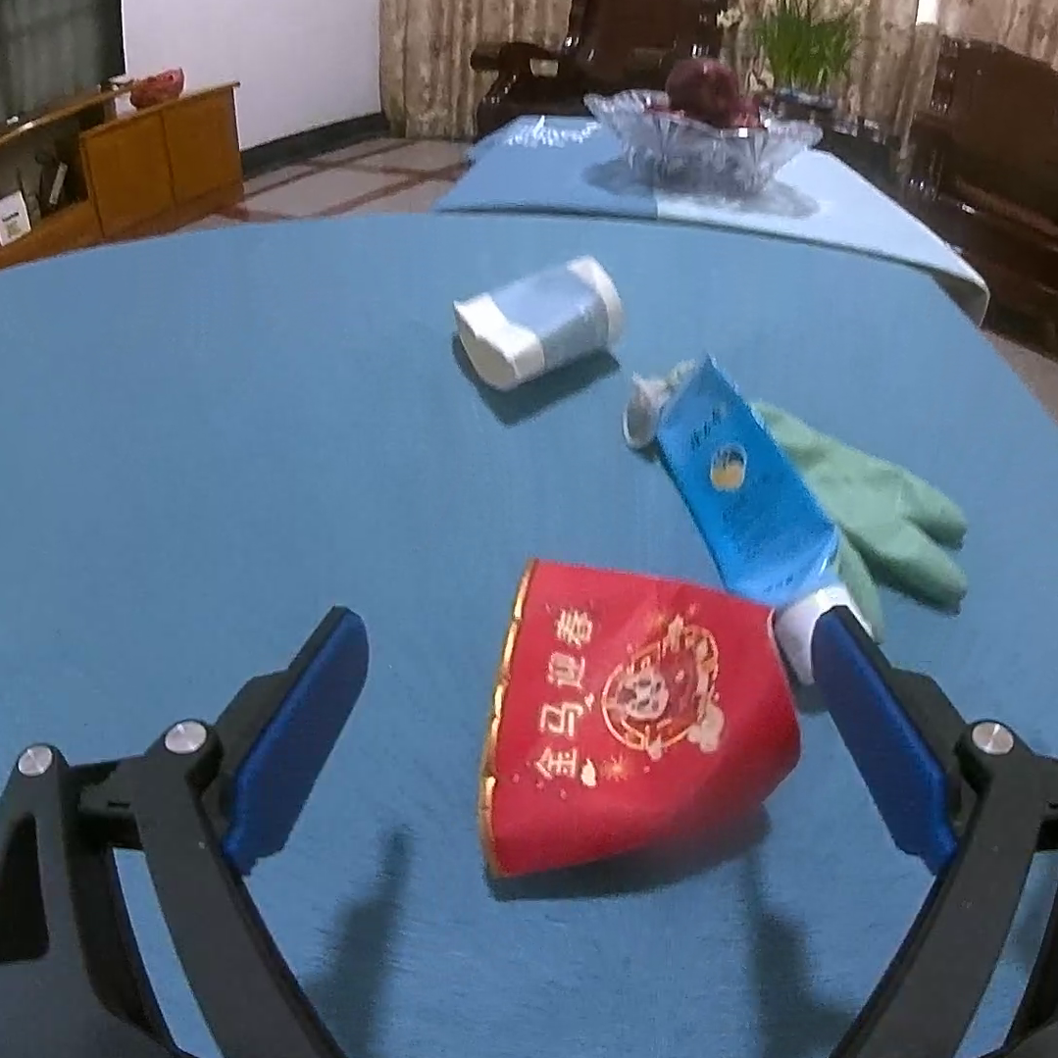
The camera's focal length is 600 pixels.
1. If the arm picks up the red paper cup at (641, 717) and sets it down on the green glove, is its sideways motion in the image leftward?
no
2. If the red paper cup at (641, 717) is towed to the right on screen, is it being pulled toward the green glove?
yes
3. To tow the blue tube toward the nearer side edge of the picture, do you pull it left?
no
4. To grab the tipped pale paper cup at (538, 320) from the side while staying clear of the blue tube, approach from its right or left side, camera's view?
left
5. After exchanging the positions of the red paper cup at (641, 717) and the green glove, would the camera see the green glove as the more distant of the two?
no
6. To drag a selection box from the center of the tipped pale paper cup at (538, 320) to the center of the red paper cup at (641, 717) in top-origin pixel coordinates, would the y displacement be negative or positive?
positive
